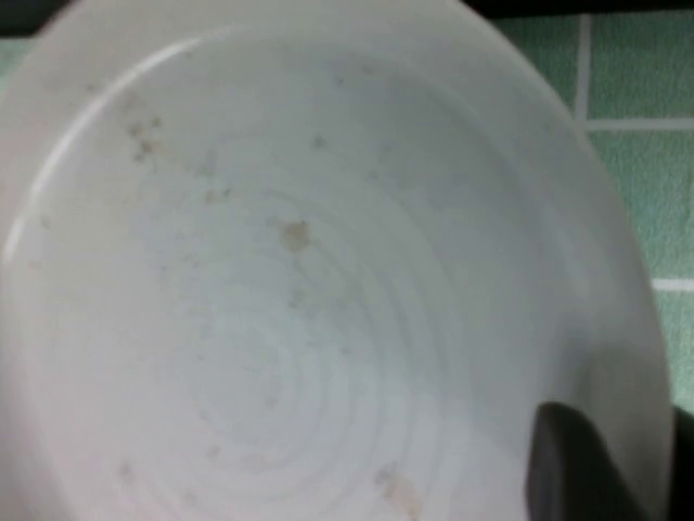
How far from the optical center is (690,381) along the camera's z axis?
18.5 cm

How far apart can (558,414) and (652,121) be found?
0.362 feet

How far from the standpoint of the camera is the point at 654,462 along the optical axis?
0.346 ft

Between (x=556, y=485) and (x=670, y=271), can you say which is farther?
(x=670, y=271)

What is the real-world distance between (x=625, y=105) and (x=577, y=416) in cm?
11.0

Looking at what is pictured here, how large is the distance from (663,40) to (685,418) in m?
0.12

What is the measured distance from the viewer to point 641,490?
109 millimetres

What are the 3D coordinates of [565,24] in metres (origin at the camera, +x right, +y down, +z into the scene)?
(0.063, -0.067, 0.183)

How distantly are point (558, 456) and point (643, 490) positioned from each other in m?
0.03

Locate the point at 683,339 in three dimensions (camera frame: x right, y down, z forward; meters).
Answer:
(0.097, 0.020, 0.185)

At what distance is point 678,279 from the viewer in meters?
0.18

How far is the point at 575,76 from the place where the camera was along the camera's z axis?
184mm

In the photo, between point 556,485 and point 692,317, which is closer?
point 556,485

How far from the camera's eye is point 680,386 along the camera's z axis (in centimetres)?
18.6

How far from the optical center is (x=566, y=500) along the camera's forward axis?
8.4cm

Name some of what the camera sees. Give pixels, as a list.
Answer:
- plate (293,282)

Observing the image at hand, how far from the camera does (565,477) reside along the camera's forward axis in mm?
88
